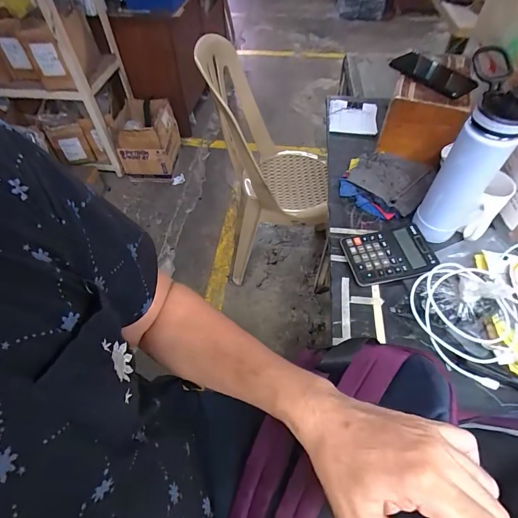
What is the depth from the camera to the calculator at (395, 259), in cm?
58.4
